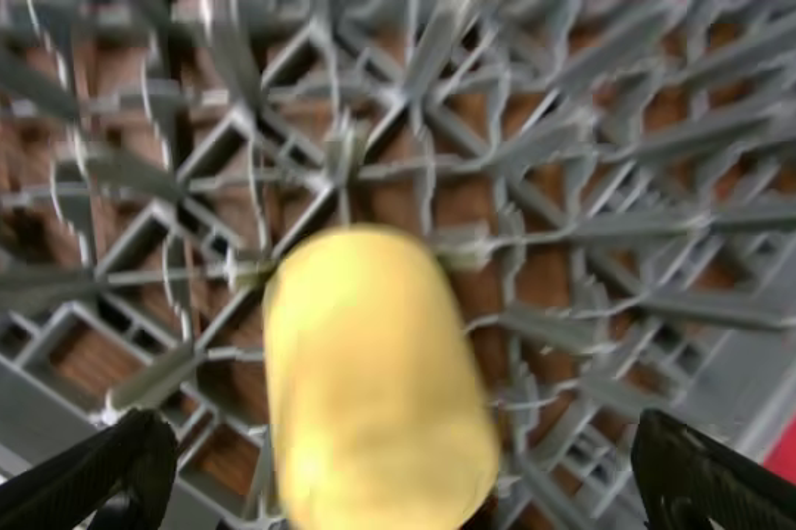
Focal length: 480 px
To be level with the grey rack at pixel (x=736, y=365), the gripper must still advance 11.6 centimetres.
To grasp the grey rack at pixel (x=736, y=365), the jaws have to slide right.
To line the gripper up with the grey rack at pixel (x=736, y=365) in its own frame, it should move 16.2 centimetres to the right and 7.3 centimetres down.
